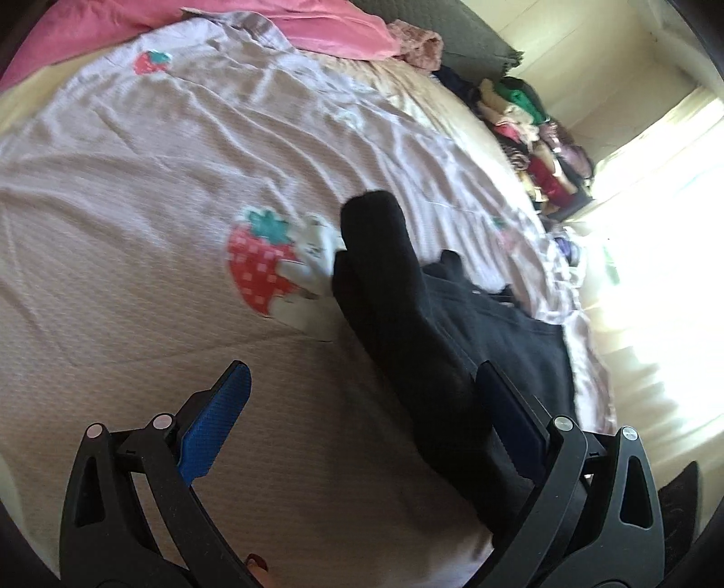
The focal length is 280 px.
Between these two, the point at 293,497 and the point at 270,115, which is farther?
the point at 270,115

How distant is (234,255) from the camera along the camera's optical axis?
0.15m

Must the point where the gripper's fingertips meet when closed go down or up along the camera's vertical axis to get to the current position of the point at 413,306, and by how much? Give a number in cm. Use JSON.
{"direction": "up", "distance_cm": 2.7}

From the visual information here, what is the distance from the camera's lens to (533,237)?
0.59 metres

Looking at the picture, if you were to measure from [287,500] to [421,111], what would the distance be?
788 mm

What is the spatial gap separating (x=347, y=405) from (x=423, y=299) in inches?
2.89

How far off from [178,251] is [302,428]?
11.5cm

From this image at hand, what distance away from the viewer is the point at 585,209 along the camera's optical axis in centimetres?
145.8

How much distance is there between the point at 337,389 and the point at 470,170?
48.3 cm

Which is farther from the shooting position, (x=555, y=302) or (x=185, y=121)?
(x=555, y=302)

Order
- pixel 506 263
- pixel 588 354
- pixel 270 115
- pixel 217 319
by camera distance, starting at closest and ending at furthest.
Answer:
pixel 217 319
pixel 270 115
pixel 506 263
pixel 588 354

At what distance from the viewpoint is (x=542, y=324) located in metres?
0.33

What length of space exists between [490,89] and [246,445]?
2.10m

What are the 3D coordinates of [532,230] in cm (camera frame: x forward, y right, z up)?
(60.7, 43.7, 14.6)

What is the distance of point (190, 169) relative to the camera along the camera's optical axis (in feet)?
0.49

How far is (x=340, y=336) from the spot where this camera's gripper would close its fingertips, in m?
0.04

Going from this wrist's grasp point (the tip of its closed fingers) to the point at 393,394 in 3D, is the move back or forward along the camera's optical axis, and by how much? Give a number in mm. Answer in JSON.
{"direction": "forward", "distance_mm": 31}

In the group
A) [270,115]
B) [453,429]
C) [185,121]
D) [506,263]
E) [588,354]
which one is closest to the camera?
[453,429]

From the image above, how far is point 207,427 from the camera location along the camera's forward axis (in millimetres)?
70

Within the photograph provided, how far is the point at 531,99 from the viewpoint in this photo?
3.939 ft

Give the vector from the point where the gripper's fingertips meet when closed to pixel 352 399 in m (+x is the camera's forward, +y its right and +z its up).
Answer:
(0.019, -0.005, -0.028)

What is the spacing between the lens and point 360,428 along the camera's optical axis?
0.467 ft

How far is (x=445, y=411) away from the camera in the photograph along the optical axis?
0.345 feet

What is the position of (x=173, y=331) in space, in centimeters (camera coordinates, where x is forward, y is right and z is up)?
(11.2, -9.1, -2.1)

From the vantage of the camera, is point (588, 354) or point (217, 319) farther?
point (588, 354)

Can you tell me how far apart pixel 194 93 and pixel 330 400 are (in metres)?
0.29

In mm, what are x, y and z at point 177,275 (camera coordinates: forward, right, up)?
(124, -97, 7)
